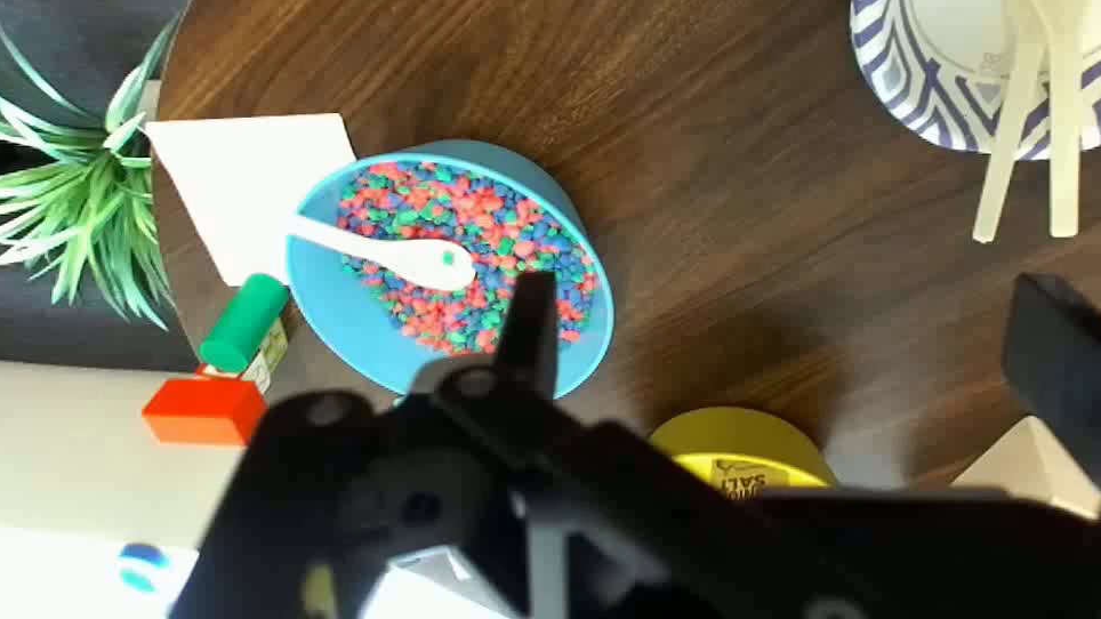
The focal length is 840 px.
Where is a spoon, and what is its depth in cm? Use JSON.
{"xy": [431, 263], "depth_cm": 46.2}
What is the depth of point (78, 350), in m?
1.38
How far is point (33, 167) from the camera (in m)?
1.29
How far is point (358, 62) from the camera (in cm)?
44.4
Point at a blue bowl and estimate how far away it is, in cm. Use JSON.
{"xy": [345, 314], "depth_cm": 47.8}
